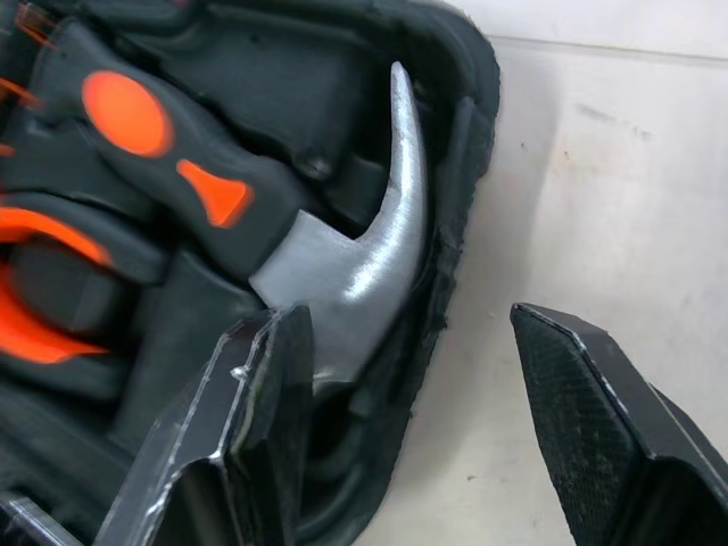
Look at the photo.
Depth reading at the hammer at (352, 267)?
10.0 cm
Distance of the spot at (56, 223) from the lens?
11.7 cm
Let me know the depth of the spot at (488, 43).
10.3 cm
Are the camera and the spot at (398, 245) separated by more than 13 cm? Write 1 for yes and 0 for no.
0
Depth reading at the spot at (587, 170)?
10.8 cm
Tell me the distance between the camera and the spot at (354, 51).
10.4 cm
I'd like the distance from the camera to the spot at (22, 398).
12.1 cm
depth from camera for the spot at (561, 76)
11.0 cm
